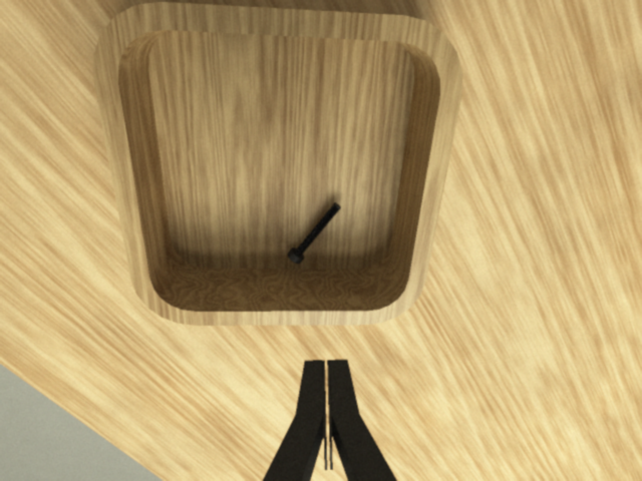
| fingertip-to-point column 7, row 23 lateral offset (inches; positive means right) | -4 |
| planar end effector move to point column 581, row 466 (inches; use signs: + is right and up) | 7, -7 |
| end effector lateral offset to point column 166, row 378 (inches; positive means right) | -3 |
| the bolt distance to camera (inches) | 8 |
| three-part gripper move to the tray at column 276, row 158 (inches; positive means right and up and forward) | -1, 2, 3 |
